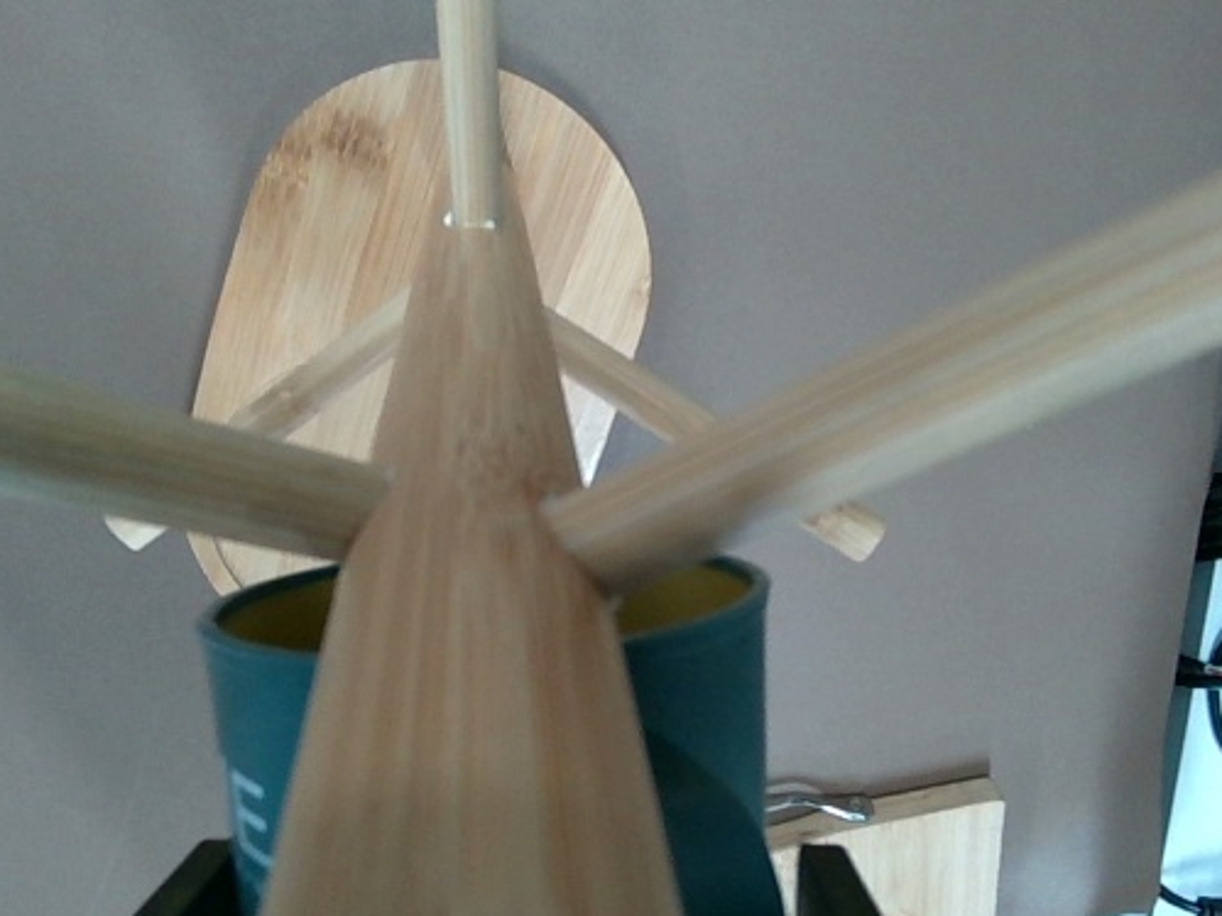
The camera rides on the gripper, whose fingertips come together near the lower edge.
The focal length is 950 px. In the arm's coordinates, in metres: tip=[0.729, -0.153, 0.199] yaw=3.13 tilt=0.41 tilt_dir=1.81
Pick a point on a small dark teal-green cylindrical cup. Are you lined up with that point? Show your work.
Small dark teal-green cylindrical cup: at (691, 628)
Spot straight below the gripper: (489, 454)
Gap right in the picture ≈ 0.021 m
Gap up in the picture ≈ 0.074 m, ignoring height (the point only appears below the landing spot because of the viewpoint)
Picture right, in the arm's axes = (cos(yaw), sin(yaw)) = (cos(3.13), sin(3.13)) = (-1.000, 0.012)
Picture up, in the arm's axes = (-sin(yaw), cos(yaw)) = (-0.012, -1.000)
Move = gap right · picture right + gap up · picture up = 0.021 · (-1.000, 0.012) + 0.074 · (-0.012, -1.000) = (-0.022, -0.074) m
Goal = tip + move = (0.729, -0.153) + (-0.022, -0.074) = (0.707, -0.227) m
Length of the move = √((-0.022)² + (-0.074)²) = 0.077 m
Lined up (within 0.02 m)? 0.077 ≥ 0.02, so no
